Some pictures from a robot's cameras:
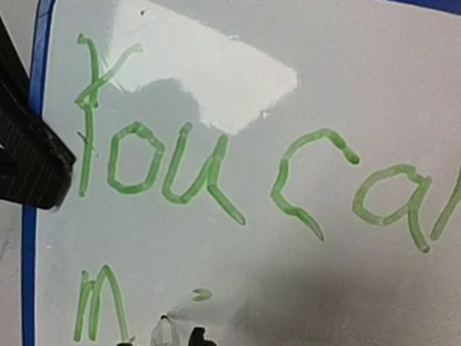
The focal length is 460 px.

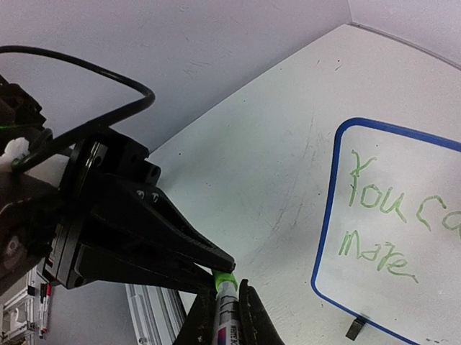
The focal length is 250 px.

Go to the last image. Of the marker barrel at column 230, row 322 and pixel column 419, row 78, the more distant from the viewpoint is pixel column 419, row 78.
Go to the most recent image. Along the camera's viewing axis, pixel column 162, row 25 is 45.9 centimetres out.
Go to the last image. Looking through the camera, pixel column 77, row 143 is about 12.1 centimetres away.
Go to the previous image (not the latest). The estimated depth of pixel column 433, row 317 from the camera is 12.4 centimetres.
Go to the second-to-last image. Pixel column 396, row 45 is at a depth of 11.0 centimetres.
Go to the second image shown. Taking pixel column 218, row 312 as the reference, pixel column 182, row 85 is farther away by 49.0 centimetres.
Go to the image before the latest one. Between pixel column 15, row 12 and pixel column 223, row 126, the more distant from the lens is pixel column 15, row 12.
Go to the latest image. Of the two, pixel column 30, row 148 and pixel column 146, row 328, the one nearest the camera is pixel column 30, row 148.
